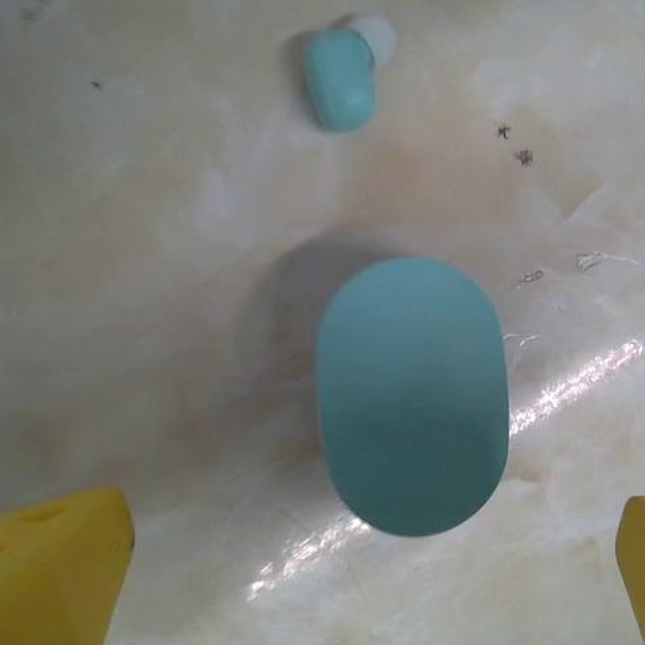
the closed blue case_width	41 mm.
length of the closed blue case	58 mm.
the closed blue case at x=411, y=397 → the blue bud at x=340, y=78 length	69 mm.
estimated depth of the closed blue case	109 mm.
